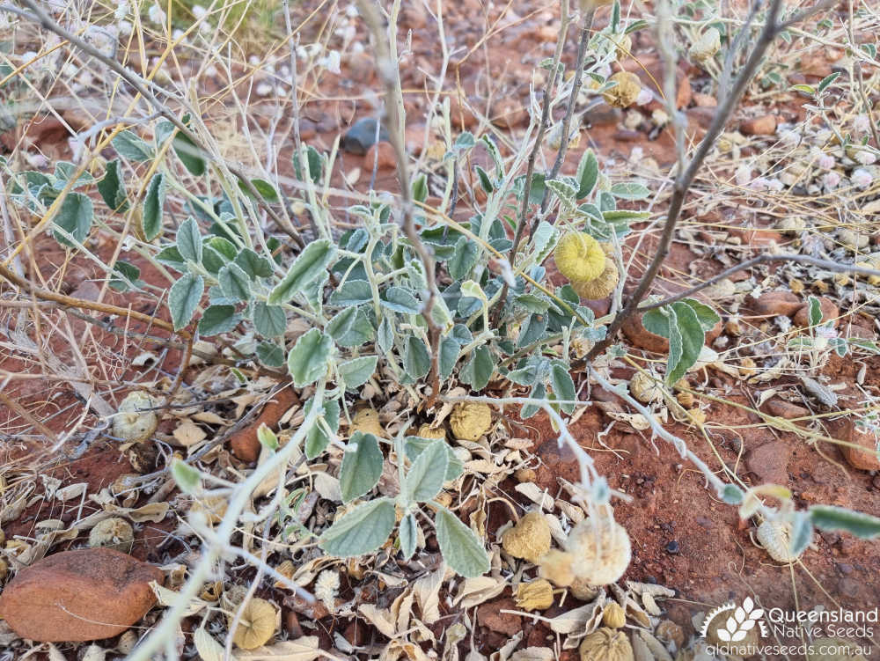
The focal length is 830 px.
**Question:** How far does the camera sit from the round dried fruit at pixel <598, 550>? Round it.
**Answer:** 9 inches.

**Question:** Quick one: depth of the rock at pixel <266, 416>? Round it.
**Answer:** 14 inches.

**Question:** How far would I have to move to get from the grey-green leaf at pixel <360, 530> to the round dried fruit at pixel <598, 550> in a straight line? Round it.
**Answer:** 4 inches.

**Question:** Depth reading at the dried seed capsule at pixel <579, 257>? Round it.
**Answer:** 12 inches.

**Question:** What distance separates the grey-green leaf at pixel <360, 530> from the camera? Round it.
**Answer:** 11 inches.

